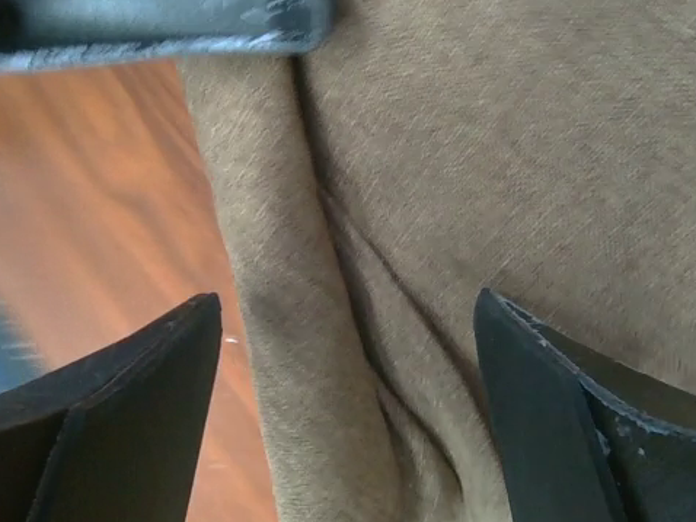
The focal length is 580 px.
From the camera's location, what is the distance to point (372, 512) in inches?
6.62

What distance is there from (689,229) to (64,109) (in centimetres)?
21.9

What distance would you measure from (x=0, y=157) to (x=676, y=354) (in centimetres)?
28.1

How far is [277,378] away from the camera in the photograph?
16.6 cm

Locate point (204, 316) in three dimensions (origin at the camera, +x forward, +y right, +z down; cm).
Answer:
(13.6, -3.4, 1.3)

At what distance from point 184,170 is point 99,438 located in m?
0.135

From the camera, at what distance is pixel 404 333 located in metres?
0.176

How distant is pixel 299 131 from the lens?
6.37 inches

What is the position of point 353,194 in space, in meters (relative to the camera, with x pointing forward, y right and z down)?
(0.167, 0.001, -0.020)

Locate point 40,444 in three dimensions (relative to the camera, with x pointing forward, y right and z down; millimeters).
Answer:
(66, -35, 21)

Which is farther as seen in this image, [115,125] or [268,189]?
[115,125]

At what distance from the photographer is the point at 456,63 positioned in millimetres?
135

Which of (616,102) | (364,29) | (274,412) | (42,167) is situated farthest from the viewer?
(42,167)

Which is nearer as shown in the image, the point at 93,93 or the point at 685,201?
the point at 685,201

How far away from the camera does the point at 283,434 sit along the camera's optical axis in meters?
0.167

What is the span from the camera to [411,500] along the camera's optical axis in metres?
0.181

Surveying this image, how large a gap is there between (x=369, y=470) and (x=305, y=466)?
1.9 cm

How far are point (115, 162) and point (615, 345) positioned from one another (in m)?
0.184

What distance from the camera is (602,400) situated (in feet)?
0.261

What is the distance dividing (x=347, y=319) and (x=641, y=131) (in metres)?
0.093

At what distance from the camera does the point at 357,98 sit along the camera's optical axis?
15.3 centimetres

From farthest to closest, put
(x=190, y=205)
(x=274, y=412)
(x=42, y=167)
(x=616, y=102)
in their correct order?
(x=42, y=167) → (x=190, y=205) → (x=274, y=412) → (x=616, y=102)

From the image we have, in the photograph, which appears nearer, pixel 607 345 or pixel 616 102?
pixel 616 102
